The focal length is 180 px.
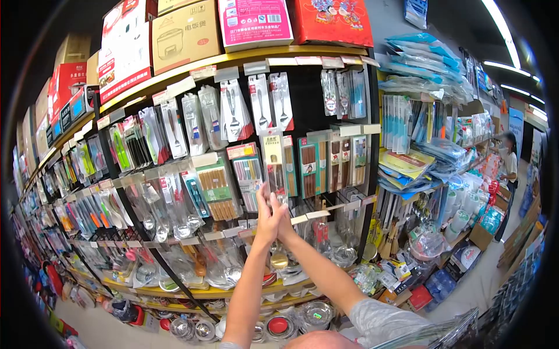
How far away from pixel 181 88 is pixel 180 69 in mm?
78

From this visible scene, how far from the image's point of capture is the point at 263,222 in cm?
42.3

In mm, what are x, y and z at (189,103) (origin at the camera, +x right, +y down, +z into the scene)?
(-330, -255, 549)

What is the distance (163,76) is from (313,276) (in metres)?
0.763

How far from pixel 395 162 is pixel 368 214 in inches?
12.72

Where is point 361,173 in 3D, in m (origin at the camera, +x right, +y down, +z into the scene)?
(0.405, -0.005, 0.832)

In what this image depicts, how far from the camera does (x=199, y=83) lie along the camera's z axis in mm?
502

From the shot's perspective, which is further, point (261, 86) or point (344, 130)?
point (344, 130)

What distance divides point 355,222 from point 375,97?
0.702m

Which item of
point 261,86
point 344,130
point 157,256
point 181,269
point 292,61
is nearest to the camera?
point 292,61

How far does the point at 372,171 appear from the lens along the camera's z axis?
763 mm

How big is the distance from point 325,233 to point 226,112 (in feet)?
2.758

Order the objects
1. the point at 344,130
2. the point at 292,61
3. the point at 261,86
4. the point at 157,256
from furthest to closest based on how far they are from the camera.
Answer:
1. the point at 157,256
2. the point at 344,130
3. the point at 261,86
4. the point at 292,61

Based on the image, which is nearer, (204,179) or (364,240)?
(204,179)

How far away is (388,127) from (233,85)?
0.735 metres

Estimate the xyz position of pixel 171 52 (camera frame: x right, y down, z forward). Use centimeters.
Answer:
(-39.2, -43.7, 43.7)

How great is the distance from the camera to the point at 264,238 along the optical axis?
0.403m

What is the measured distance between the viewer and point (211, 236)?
0.741 meters

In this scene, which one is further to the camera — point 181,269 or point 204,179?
point 181,269

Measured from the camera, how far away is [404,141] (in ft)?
2.219

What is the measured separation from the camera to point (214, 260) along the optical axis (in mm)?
881

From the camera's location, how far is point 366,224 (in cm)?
89.9

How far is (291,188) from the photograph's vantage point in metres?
0.881
